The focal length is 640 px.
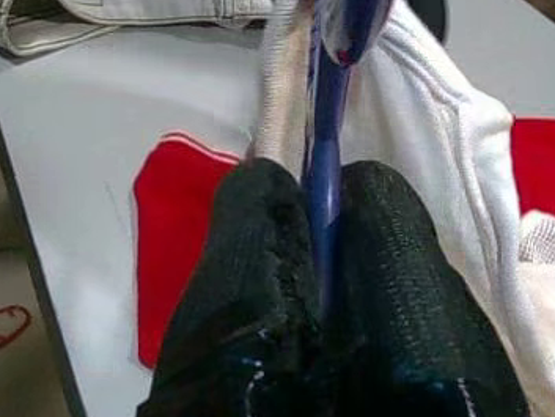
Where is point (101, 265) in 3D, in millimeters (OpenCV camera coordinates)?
(-77, 24, 280)

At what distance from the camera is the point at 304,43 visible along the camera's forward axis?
0.441ft

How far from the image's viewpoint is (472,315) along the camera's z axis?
0.066m

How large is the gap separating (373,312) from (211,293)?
1.7cm

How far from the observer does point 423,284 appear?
67 millimetres

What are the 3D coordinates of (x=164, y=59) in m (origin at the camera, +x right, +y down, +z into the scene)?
(-0.076, -0.099, 0.417)

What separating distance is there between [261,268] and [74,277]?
0.723 feet

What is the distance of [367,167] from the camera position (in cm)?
8.7

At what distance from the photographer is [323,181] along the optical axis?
86mm

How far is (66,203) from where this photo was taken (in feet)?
0.978

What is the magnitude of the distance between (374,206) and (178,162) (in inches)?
10.48

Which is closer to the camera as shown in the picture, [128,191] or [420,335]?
[420,335]

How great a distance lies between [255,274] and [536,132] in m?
0.497

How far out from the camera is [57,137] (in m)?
0.327

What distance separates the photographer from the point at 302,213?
3.22 inches

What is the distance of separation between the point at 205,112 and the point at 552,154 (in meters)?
0.278

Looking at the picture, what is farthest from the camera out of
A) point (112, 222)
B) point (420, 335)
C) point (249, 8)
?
point (249, 8)

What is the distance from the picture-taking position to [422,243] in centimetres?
7.3

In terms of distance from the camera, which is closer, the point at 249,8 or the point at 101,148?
the point at 101,148

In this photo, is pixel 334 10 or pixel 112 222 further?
pixel 112 222

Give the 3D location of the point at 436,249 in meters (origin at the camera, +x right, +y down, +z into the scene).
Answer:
(0.018, 0.005, 0.075)

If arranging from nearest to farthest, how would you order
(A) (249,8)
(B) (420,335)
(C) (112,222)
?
(B) (420,335)
(C) (112,222)
(A) (249,8)

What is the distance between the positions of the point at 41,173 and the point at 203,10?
8.09 inches
